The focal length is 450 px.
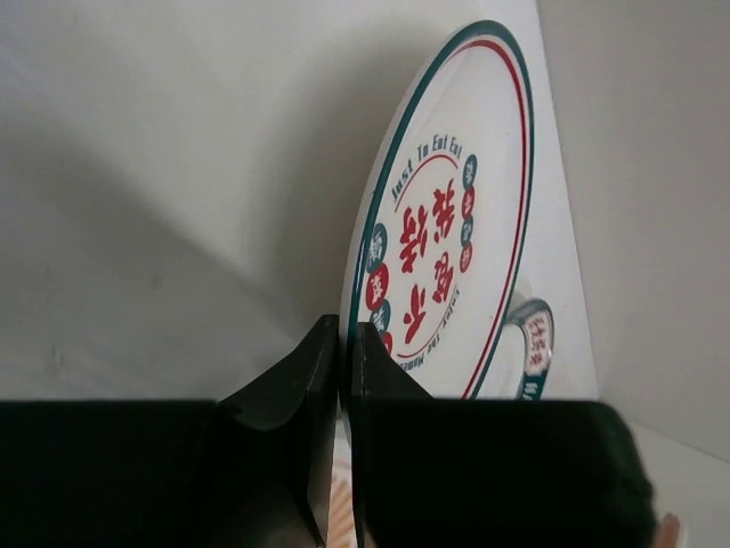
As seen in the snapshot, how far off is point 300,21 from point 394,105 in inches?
2.27

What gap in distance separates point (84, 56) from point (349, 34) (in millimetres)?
92

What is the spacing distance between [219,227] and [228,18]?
6.2 cm

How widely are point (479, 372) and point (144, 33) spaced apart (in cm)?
23.5

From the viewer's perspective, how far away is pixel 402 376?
0.094 metres

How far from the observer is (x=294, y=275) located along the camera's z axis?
0.176 metres

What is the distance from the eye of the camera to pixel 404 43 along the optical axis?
18.7cm

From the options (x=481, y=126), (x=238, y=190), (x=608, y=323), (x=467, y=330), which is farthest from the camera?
(x=608, y=323)

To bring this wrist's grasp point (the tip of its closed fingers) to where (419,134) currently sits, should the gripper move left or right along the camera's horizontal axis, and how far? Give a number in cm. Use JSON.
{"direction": "right", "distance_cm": 2.6}

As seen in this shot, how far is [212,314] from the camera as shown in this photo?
6.03 inches

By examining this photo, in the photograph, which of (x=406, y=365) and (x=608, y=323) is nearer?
(x=406, y=365)

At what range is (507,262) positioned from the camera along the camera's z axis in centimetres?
26.9

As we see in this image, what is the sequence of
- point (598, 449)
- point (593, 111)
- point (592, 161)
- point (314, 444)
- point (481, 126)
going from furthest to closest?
point (592, 161), point (593, 111), point (481, 126), point (314, 444), point (598, 449)

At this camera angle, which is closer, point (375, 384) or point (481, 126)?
point (375, 384)

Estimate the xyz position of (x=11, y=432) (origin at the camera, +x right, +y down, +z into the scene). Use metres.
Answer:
(-0.025, 0.011, 0.032)

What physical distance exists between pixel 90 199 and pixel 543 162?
30.8cm

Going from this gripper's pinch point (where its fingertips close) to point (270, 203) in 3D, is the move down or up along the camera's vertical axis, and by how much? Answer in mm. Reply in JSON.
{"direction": "up", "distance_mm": 43}

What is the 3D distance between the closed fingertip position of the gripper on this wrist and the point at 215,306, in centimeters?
4.6

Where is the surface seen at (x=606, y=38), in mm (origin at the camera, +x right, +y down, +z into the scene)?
(139, -139, 256)

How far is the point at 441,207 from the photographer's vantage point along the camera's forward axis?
20.1 centimetres

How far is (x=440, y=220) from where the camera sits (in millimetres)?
204

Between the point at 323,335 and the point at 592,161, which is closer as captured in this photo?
the point at 323,335

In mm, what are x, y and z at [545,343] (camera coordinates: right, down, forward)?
(170, 61, 419)

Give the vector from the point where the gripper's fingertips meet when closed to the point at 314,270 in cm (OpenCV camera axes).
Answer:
(-1.5, -2.0, 3.3)

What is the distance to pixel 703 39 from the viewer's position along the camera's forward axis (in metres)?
0.231

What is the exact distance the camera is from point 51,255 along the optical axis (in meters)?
0.112

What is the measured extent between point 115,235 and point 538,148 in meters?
0.290
